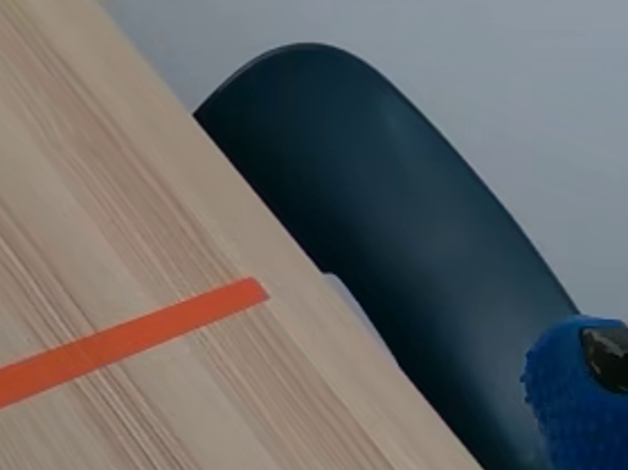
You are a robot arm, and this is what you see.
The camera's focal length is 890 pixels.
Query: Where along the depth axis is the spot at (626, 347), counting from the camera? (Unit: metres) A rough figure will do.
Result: 0.10
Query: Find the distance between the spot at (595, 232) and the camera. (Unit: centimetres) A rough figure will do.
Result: 143
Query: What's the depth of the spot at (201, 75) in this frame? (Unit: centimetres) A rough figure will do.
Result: 124
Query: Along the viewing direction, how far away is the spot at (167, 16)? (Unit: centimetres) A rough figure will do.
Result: 119
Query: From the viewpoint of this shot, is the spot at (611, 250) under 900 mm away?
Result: no
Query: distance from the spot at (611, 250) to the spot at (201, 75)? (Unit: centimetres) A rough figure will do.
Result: 72
